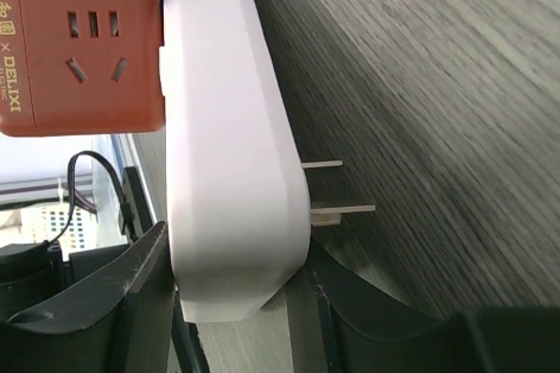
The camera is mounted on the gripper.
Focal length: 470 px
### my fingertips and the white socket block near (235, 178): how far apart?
That's about 4.8 centimetres.

